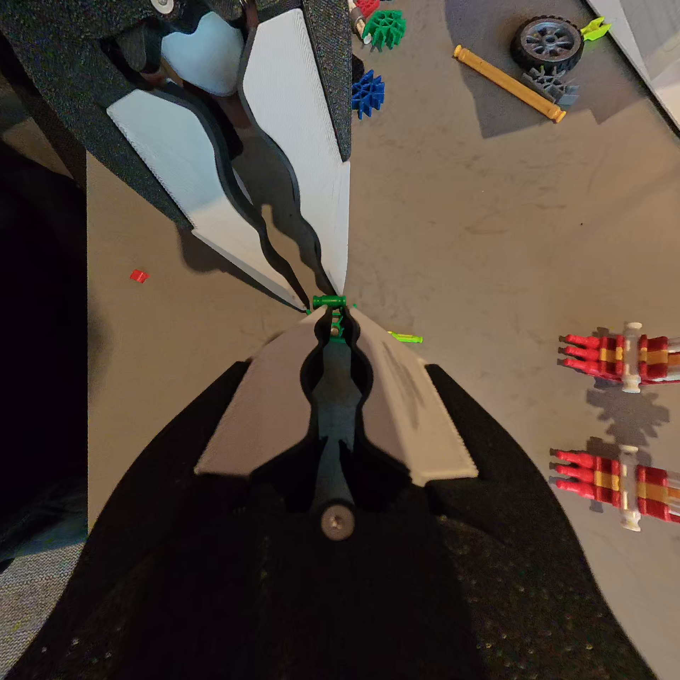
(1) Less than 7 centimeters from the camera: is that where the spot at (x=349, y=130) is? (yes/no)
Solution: No
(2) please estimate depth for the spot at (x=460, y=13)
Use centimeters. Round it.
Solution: ~21 centimeters
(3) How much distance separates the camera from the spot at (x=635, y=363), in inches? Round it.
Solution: ~5 inches
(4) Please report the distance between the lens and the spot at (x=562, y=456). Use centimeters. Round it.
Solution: ~13 centimeters
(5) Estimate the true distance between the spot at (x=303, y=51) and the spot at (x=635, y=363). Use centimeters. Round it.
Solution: ~18 centimeters
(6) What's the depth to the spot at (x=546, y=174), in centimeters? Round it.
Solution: ~18 centimeters
